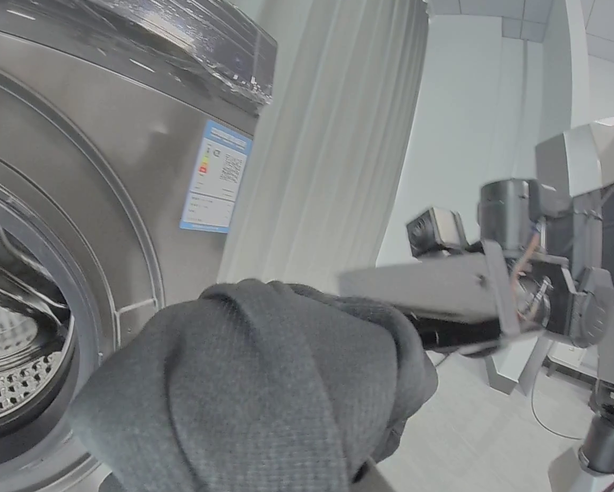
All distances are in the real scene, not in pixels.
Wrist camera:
Distance, the spot at (408,57) to the spot at (445,188)? Answer: ~3.5 ft.
Using depth, how far is the spot at (315,218) from the spot at (144,241)? Answer: ~3.7 ft.
Estimate how far from the lens the spot at (378,45) is. Answer: ~4.3 ft.
